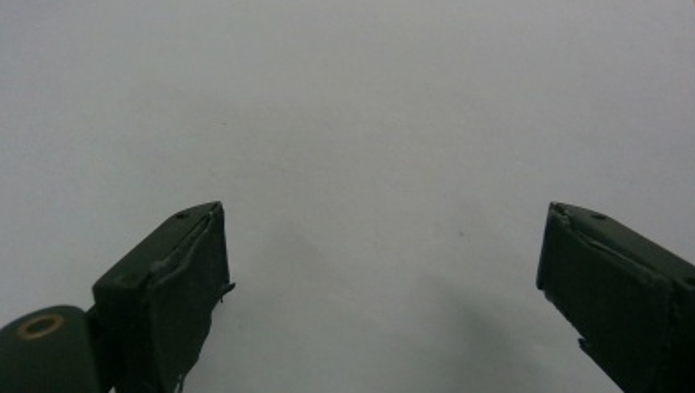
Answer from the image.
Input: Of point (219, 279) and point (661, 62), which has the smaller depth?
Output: point (219, 279)
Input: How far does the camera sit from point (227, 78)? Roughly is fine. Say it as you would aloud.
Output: one hundred fifty-eight millimetres
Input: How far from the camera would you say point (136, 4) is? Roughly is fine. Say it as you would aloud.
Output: one hundred seventy-three millimetres
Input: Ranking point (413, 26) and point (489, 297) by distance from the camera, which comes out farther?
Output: point (413, 26)
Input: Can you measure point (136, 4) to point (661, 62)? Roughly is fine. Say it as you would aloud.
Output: two hundred sixty-two millimetres
